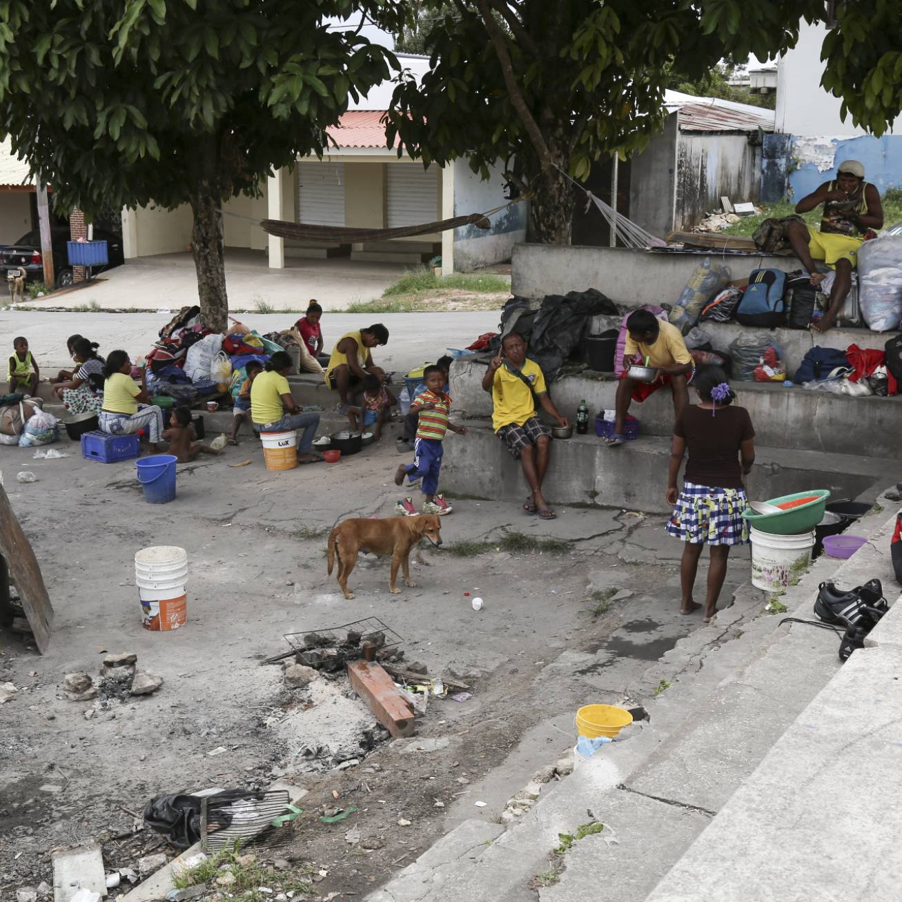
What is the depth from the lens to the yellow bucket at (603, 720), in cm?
520.7
